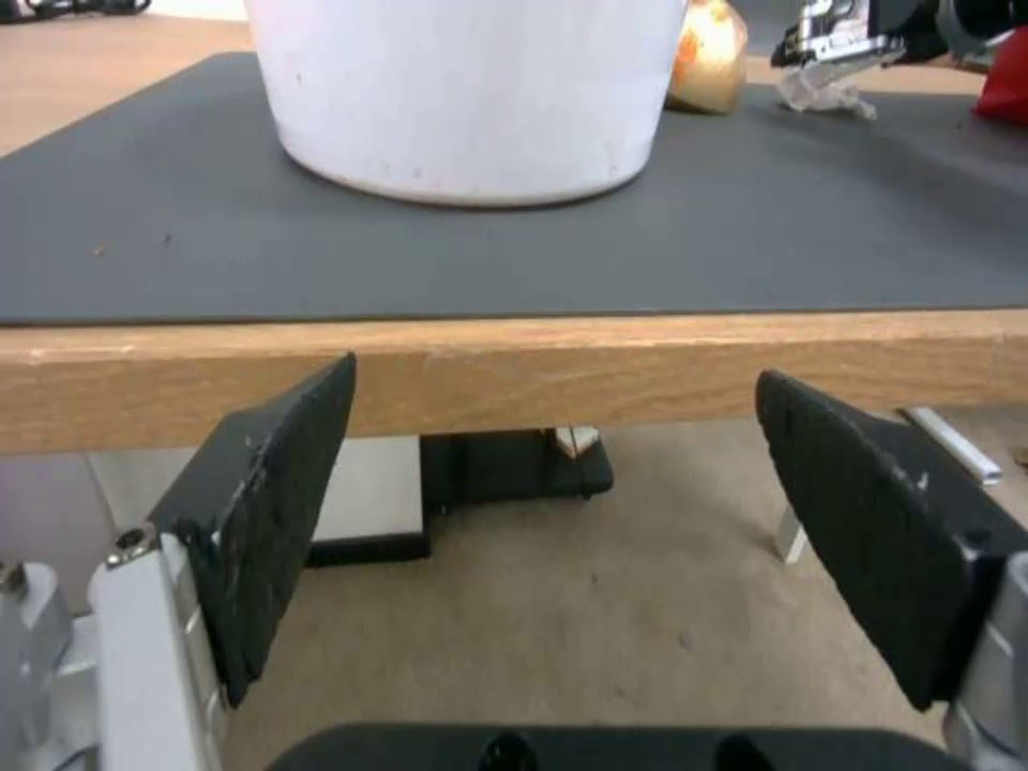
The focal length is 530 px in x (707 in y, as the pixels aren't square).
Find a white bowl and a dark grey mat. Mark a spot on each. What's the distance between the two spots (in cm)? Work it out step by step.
White bowl: pixel (466, 97), depth ~ 18.6 cm
Dark grey mat: pixel (514, 247), depth ~ 19.4 cm
Gap across the image ~ 4.2 cm
Depth gap = 19.4 - 18.6 = 0.8 cm
Total distance = sqrt(gap across the image**2 + depth gap**2) = sqrt(4.2**2 + 0.8**2) = 4.3 cm
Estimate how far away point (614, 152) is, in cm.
22.4
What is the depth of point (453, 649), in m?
0.954
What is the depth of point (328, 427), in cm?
11.1
